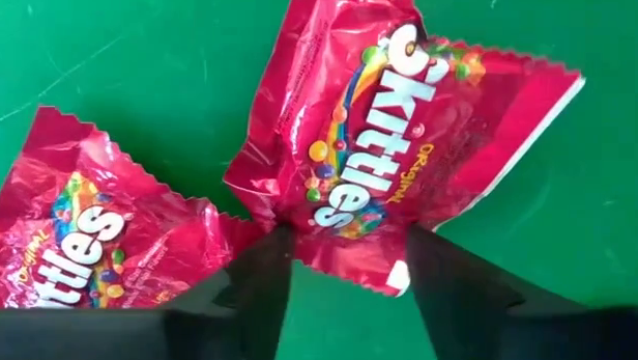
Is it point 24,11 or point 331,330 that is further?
point 331,330

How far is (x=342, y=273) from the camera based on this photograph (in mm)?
104

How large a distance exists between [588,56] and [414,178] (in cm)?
6.3

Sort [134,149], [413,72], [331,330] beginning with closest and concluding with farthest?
1. [413,72]
2. [134,149]
3. [331,330]

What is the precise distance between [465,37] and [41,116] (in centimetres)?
11.0

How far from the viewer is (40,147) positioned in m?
0.084

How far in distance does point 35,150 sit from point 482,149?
0.364 ft

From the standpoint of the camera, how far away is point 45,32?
0.083 meters

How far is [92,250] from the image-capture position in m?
0.090

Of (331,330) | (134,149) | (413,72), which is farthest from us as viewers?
(331,330)

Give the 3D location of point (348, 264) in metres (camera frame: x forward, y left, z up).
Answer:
(0.104, -0.009, -0.026)

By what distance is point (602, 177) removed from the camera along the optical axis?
0.108 metres

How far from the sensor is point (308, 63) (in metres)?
0.077

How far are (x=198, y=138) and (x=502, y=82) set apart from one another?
0.255 feet

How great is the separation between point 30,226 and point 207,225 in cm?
4.7

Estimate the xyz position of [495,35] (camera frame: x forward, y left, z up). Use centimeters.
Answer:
(9.1, -4.8, 3.9)

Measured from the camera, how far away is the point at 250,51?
0.287 ft

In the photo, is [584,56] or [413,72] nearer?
[413,72]

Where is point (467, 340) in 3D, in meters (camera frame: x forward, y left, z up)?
(0.070, -0.032, -0.034)

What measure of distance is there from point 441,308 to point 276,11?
3.33 inches

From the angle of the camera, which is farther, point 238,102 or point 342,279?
point 342,279

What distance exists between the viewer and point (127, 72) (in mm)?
87

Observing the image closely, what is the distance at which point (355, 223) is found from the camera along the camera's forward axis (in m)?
0.096
